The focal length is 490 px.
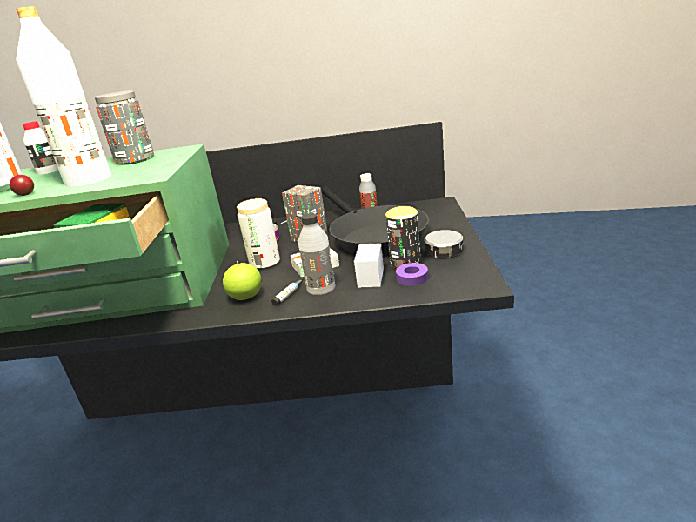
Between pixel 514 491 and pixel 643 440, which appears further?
pixel 643 440

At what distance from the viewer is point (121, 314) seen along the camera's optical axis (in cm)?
101.2

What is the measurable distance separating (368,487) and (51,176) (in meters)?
1.28

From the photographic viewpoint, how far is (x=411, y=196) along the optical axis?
164.6 cm

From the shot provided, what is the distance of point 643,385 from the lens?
6.068 feet

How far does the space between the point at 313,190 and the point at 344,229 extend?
12.9 cm

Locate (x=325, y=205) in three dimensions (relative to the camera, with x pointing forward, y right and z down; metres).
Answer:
(1.662, -0.075, -0.187)

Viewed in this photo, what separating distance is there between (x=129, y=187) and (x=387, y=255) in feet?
1.80

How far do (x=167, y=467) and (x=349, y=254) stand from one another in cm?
119.3

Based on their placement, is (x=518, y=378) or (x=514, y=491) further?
(x=518, y=378)

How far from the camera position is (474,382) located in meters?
1.98

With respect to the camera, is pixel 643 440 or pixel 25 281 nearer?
pixel 25 281

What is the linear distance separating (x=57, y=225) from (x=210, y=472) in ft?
3.86

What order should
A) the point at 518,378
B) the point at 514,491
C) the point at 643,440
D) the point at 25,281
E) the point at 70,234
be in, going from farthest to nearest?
the point at 518,378 → the point at 643,440 → the point at 514,491 → the point at 25,281 → the point at 70,234

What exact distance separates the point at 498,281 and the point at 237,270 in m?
0.51

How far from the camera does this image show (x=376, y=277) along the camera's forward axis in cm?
98.3

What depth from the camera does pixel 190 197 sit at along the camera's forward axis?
102.9cm

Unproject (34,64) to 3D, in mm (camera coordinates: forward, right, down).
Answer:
(857, -548, -343)

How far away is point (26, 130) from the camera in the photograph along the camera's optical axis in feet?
3.52

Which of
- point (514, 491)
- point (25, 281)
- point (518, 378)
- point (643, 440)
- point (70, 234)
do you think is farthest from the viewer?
point (518, 378)

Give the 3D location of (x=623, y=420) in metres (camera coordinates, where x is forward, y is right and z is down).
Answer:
(1.713, 0.961, 0.557)

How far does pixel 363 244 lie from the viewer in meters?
1.08

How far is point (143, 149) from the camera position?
1.08 meters
